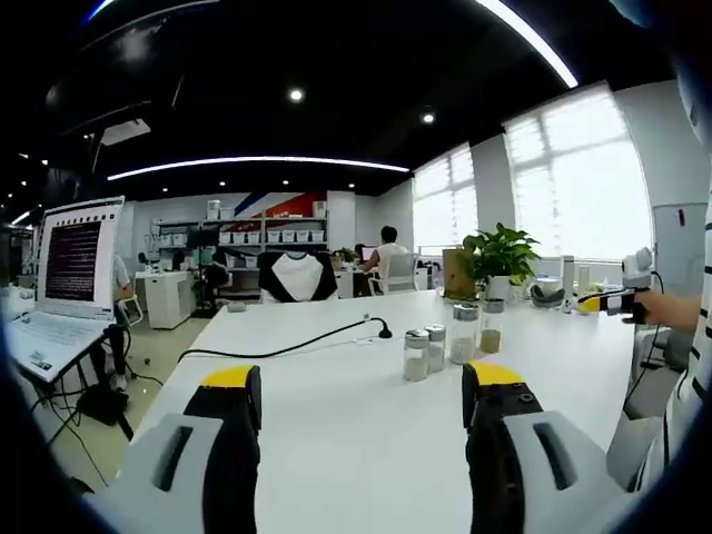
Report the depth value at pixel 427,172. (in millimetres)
About 4017 mm from the camera.
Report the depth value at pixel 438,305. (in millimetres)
About 986 mm from the camera.
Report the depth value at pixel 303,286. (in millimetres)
About 1295 mm from the camera.
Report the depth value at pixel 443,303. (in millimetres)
About 1022 mm from the camera.
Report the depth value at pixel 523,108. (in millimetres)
About 1796 mm from the camera.
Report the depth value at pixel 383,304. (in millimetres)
About 1046 mm from the camera.
